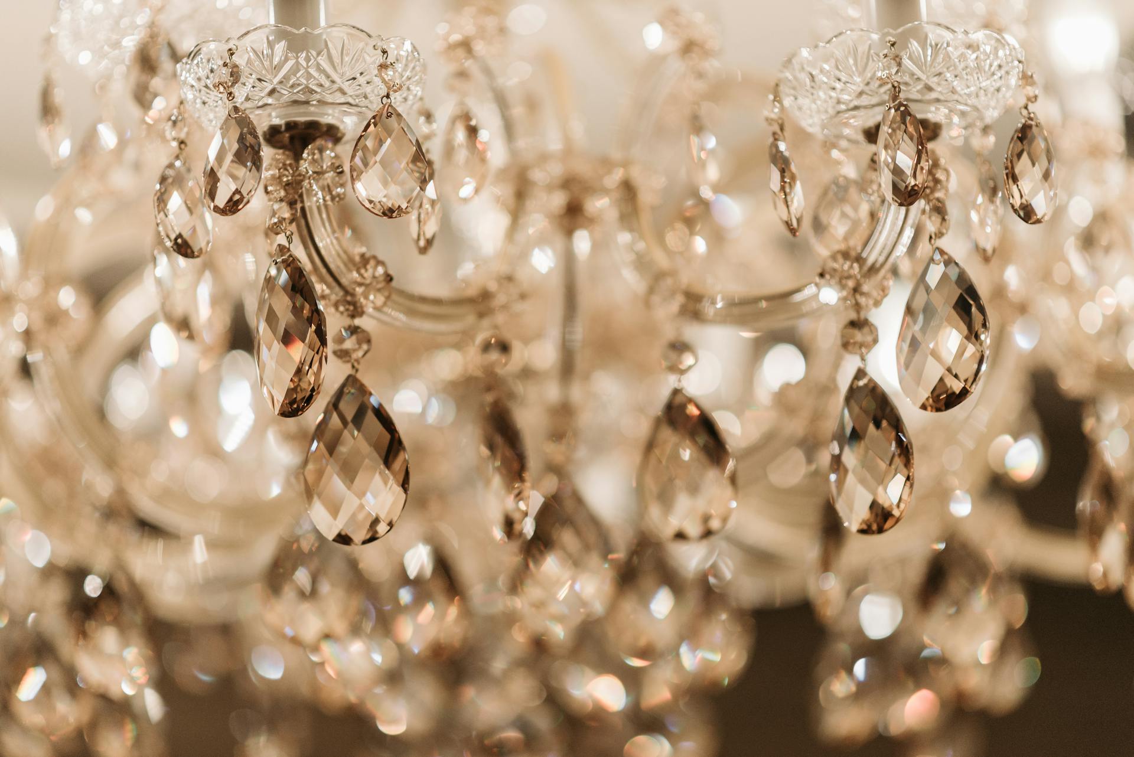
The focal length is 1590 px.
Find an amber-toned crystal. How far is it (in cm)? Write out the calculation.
Location: (355, 467)
Edge pixels: (355, 377), (355, 544)
Apparent size = 544 - 377 = 167 px
Physical size ~ 6.3 cm
Depth = focal length * physical size / apparent size = 1590 * 6.3 / 167 = 60.0 cm
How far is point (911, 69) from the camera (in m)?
0.61
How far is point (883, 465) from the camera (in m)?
0.61
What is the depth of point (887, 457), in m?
0.61
